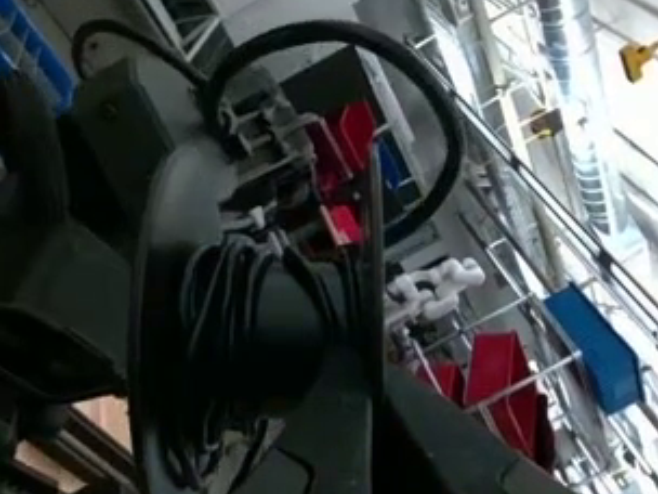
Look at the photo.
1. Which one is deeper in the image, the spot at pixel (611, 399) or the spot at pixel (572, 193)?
The spot at pixel (572, 193) is farther.
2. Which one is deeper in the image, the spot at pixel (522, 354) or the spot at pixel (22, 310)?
The spot at pixel (522, 354) is farther.
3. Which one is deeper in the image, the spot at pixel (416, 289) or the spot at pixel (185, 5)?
The spot at pixel (185, 5) is farther.
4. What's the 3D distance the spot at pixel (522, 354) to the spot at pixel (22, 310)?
Roughly 3.32m in a straight line.
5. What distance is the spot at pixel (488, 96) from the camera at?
The camera is 5.22m from the spot at pixel (488, 96).
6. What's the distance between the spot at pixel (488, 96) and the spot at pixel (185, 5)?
About 2.27m.
